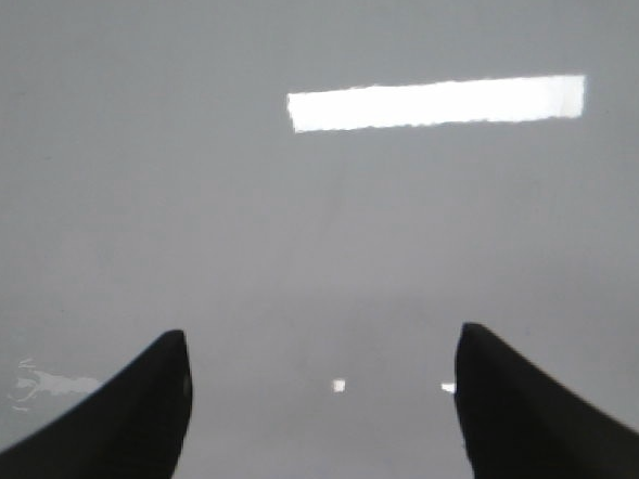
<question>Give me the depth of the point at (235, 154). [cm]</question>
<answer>37.7</answer>
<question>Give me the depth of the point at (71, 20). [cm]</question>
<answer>41.3</answer>
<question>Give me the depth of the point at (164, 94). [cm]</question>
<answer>39.2</answer>
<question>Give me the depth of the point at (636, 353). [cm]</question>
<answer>32.2</answer>
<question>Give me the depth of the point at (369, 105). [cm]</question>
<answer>36.8</answer>
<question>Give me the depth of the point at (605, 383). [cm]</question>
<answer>32.2</answer>
